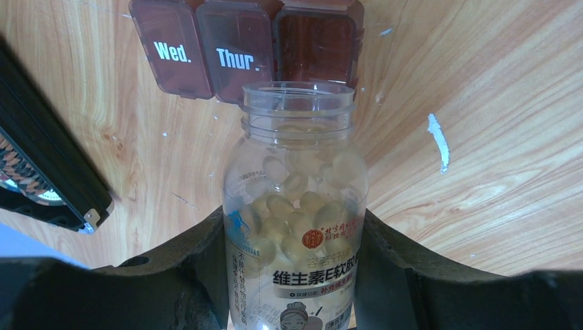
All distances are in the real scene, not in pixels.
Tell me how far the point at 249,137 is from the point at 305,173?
0.78 inches

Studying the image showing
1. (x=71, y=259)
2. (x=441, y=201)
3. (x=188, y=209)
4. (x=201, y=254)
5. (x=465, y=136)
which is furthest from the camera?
(x=71, y=259)

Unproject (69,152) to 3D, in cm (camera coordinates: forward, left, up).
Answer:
(22.6, 17.5, 1.1)

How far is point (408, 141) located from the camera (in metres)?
0.137

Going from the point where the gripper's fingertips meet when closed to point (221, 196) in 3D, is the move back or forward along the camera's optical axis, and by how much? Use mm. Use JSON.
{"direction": "forward", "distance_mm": 71}

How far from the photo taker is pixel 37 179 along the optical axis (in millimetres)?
222

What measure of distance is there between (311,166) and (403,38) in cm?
6.5

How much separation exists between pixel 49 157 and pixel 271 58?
20.2 centimetres

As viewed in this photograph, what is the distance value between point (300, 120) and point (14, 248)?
2.253 ft

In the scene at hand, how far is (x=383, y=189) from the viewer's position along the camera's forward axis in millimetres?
163

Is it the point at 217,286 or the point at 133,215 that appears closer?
the point at 217,286

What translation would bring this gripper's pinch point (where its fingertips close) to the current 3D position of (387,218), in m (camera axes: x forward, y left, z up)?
(0.029, -0.056, -0.013)

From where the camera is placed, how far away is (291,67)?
0.350ft

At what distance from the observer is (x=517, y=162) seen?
127mm

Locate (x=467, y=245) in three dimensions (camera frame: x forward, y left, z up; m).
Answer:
(0.172, -0.100, -0.045)

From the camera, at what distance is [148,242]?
0.336 m

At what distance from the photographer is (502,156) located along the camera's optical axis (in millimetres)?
127

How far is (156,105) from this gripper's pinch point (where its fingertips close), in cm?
10.2

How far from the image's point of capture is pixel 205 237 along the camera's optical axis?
9.1cm

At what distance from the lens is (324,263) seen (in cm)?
8.8

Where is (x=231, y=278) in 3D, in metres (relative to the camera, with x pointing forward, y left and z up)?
(0.105, 0.023, -0.039)

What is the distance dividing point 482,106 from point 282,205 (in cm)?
9.0

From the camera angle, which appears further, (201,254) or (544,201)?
(544,201)

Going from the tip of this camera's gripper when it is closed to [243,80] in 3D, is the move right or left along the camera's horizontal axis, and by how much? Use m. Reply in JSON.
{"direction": "left", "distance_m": 0.020}

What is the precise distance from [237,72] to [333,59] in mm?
38

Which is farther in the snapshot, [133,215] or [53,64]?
[133,215]

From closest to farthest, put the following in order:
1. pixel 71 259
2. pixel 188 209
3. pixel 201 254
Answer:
pixel 201 254, pixel 188 209, pixel 71 259
